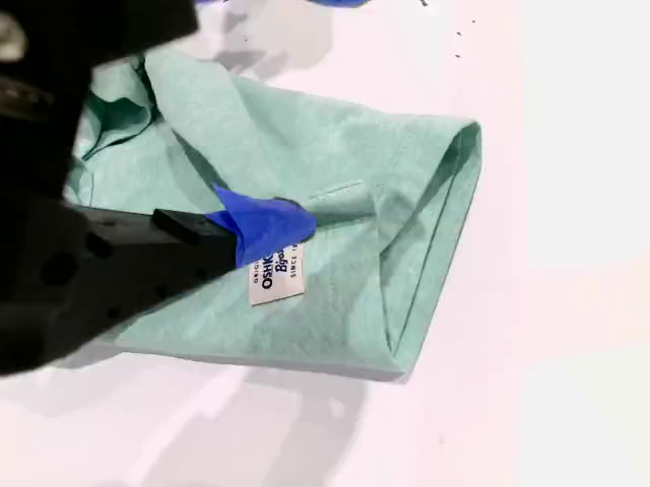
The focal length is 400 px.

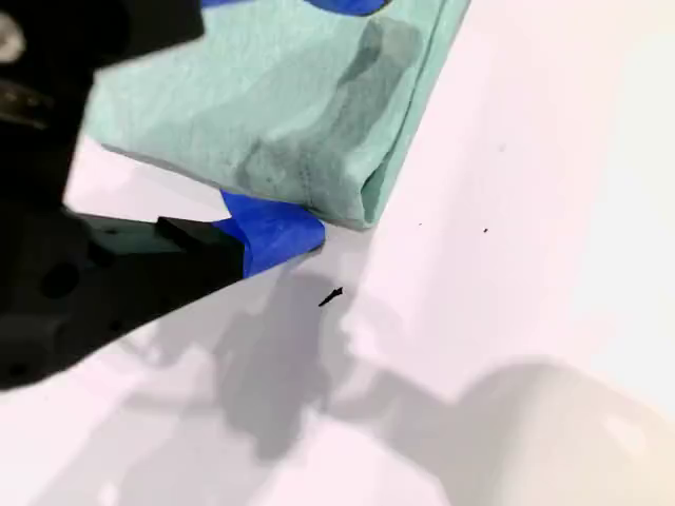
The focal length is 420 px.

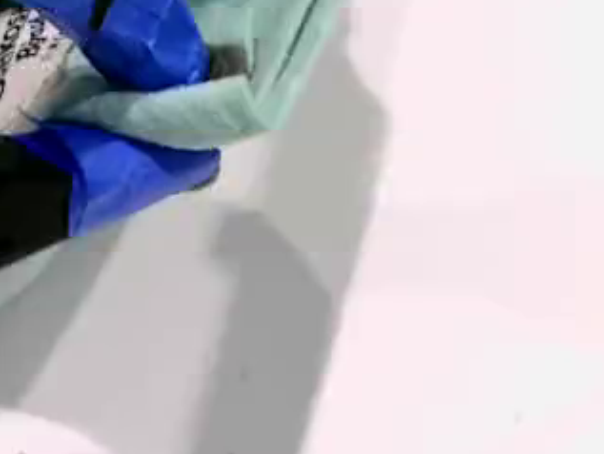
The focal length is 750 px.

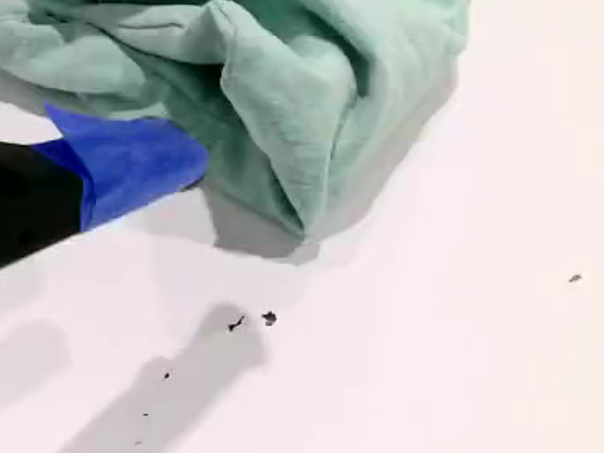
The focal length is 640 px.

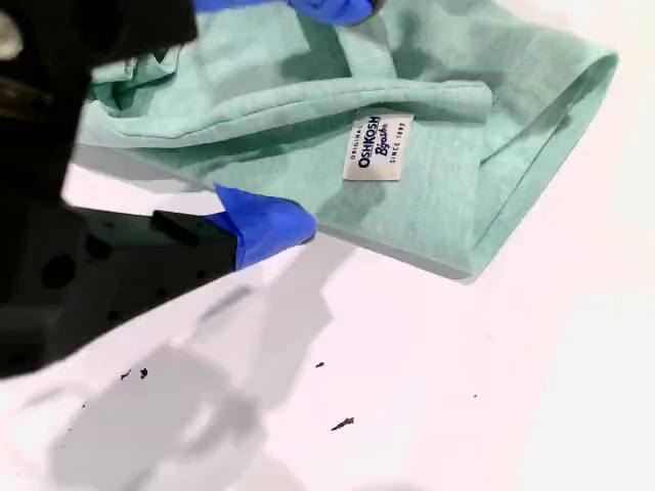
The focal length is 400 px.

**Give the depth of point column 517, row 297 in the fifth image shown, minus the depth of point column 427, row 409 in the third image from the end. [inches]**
-1.3 inches

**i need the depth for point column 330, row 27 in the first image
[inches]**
about 5.9 inches

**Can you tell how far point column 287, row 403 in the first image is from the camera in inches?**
about 4.2 inches

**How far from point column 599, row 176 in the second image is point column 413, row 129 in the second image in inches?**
about 1.4 inches

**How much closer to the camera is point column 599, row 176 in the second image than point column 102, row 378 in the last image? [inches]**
2.6 inches

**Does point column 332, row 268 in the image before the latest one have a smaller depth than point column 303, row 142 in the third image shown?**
yep

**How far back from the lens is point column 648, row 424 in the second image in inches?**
about 2.4 inches

